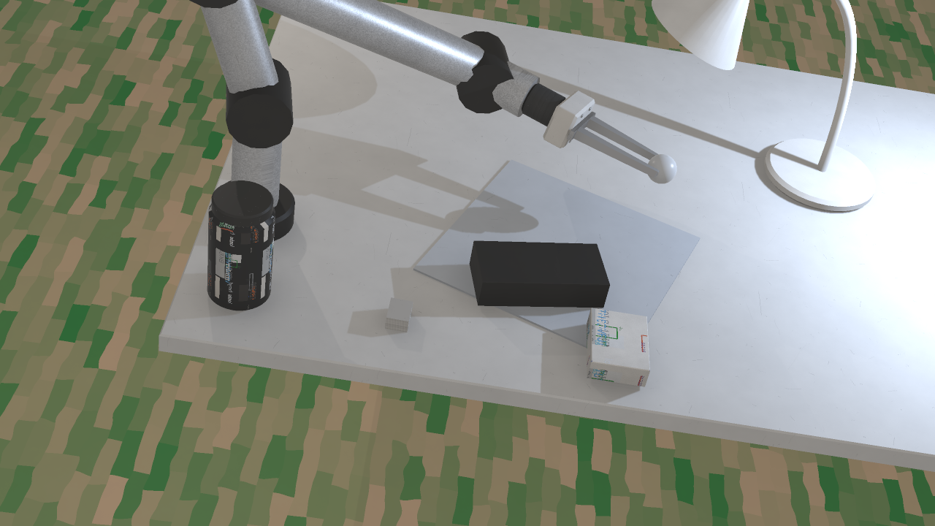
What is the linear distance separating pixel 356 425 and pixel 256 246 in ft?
2.76

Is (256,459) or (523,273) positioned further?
(256,459)

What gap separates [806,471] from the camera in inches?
88.55

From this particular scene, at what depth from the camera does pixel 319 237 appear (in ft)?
5.16

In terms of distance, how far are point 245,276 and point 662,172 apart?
0.54 metres

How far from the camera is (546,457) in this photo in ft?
7.17

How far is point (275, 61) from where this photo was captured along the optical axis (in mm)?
1474

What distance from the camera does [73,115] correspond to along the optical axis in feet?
8.96

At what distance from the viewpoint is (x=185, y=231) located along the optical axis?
2.50m

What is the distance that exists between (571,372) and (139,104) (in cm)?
164.6

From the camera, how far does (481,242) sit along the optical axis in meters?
1.54

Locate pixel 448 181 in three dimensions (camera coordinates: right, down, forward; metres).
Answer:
(-0.025, -0.108, 1.698)

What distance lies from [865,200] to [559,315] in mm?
536

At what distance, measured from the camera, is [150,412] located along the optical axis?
213.6 cm

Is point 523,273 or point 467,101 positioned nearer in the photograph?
point 523,273

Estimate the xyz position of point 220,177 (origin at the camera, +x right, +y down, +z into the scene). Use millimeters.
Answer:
(-315, -109, 1634)

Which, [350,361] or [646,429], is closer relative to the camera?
[350,361]
